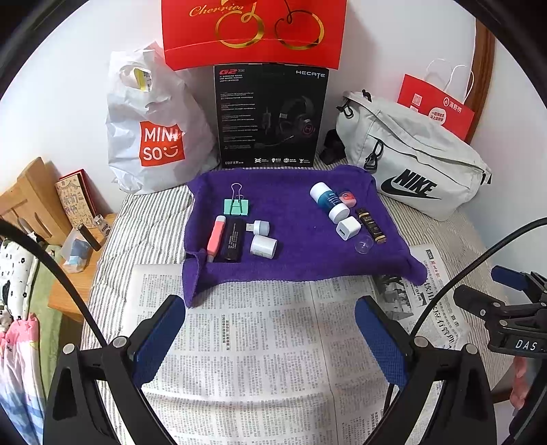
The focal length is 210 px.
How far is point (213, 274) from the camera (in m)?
0.261
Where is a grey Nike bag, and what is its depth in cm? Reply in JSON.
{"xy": [414, 160], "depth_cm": 32.8}
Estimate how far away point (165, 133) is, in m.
0.287
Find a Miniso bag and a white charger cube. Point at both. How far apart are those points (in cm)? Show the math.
Miniso bag: pixel (150, 130), depth ≈ 28.5 cm
White charger cube: pixel (348, 228), depth ≈ 31.3 cm
Gap in the image plane ≈ 36.8 cm
Depth gap = 31.3 − 28.5 = 2.8 cm
Straight-line distance = √(gap in the image plane² + depth gap²) = √(36.8² + 2.8²) = 36.9 cm
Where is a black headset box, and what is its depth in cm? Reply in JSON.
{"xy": [271, 116], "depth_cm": 35.8}
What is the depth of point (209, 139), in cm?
37.9
